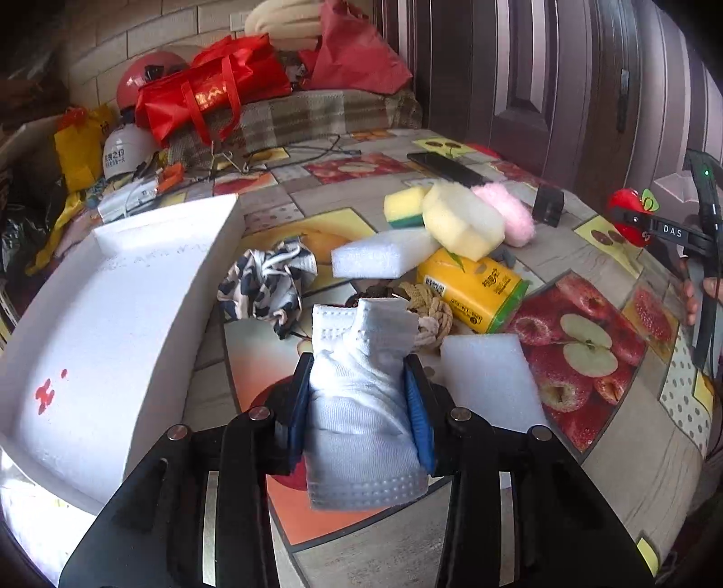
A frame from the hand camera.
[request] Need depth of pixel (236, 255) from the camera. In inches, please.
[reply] 9.5
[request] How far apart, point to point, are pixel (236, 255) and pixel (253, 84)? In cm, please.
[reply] 55.5
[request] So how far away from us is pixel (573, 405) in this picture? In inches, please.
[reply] 5.0
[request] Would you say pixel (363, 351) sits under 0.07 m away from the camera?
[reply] no
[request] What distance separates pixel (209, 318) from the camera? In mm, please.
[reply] 185
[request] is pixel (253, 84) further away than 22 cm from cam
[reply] yes
